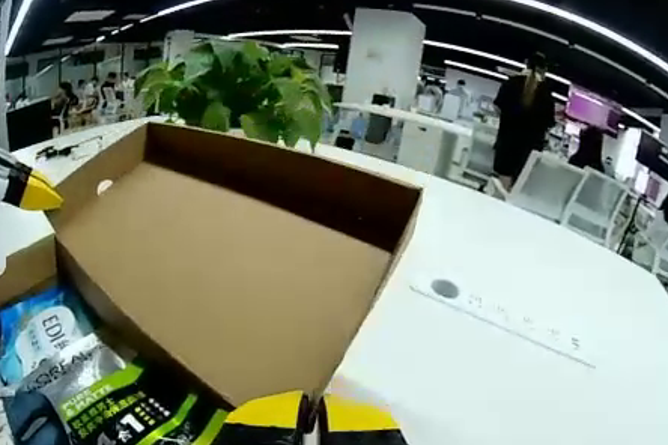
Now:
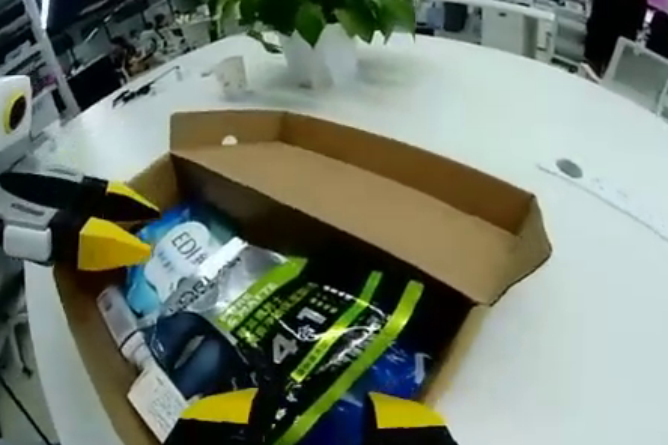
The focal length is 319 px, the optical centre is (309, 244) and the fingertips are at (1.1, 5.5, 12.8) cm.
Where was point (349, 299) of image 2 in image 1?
[166, 416]
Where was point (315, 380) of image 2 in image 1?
out of view
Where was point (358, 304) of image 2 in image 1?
[172, 422]
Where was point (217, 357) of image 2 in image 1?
[53, 440]
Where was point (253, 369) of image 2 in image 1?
out of view
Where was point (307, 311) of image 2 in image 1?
[130, 418]
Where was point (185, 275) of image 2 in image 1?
[47, 357]
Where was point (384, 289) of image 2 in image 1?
[196, 412]
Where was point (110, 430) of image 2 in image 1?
out of view
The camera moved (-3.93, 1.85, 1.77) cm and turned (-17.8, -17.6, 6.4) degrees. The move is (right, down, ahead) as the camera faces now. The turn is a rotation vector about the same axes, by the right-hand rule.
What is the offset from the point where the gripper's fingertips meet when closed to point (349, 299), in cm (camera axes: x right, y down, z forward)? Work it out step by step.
Match in image 1: (166, 416)
Lens distortion: too large to triangulate
Estimated depth ≈ 16.0 cm
Right of the camera = (x - centre x) × depth / focal length = (349 - 309) × 16.0 / 319 = 2.0 cm
Down from the camera = (y - centre y) × depth / focal length = (299 - 244) × 16.0 / 319 = 2.8 cm
From the fingertips = (right, down, depth) - fingertips = (2.0, 2.8, 16.0) - (1.1, 5.5, 12.8) = (0.9, -2.7, 3.2) cm
Between the fingers? no
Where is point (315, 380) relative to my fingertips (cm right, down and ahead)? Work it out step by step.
Match in image 1: out of view, so can't triangulate
Estimated depth ≈ 13.2 cm
Right of the camera ≈ 0.3 cm
Down from the camera ≈ 6.0 cm
From the fingertips = (right, down, depth) - fingertips = (0.3, 6.0, 13.2) - (1.1, 5.5, 12.8) = (-0.8, 0.5, 0.4) cm
Between the fingers? yes
